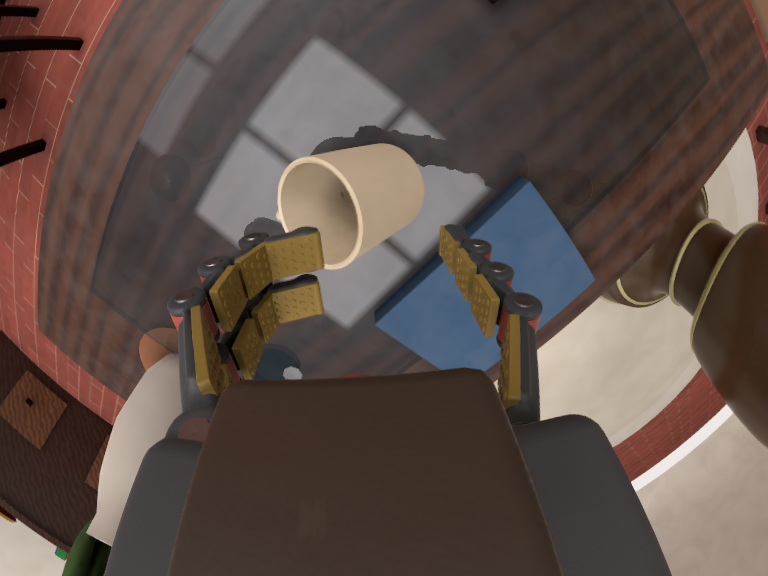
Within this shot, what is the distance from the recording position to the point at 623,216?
33.5 cm

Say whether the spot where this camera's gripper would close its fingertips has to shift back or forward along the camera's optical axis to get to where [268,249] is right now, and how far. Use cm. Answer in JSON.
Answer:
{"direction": "back", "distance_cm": 3.5}

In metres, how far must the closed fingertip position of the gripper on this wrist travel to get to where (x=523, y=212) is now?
0.21

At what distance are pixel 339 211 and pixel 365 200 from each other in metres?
0.10

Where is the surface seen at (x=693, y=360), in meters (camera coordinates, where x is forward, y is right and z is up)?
(1.316, 1.918, -0.449)

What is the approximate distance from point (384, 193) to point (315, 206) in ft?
0.27

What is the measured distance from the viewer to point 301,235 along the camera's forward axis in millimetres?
138

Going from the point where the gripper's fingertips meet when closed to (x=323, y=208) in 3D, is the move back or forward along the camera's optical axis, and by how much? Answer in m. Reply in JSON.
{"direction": "forward", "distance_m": 0.113}

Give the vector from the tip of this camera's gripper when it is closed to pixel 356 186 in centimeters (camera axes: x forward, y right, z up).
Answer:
(3.2, -0.8, 4.8)

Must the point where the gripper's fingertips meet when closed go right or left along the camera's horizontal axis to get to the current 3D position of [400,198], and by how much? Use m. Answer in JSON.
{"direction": "right", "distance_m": 0.022}

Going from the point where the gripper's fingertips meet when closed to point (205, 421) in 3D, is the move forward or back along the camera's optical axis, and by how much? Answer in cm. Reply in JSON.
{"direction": "back", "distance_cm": 11.4}

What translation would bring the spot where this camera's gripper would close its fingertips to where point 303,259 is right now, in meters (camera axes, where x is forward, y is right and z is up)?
(-0.025, -0.027, -0.004)

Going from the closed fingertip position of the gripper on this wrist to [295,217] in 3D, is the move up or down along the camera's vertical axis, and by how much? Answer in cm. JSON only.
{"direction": "up", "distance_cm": 4.2}

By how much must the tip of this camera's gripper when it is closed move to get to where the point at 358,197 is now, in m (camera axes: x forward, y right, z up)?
(0.031, -0.007, 0.041)

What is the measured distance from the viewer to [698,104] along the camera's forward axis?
0.24m

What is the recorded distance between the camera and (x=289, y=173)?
0.733 feet

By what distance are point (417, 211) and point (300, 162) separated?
0.11 m

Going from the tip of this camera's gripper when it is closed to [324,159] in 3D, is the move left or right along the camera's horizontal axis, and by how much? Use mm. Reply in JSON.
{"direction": "left", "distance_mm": 30}

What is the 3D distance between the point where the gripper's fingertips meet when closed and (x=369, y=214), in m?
0.05

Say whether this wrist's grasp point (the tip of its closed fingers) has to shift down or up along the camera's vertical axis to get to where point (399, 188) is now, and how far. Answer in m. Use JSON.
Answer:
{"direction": "up", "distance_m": 0.058}
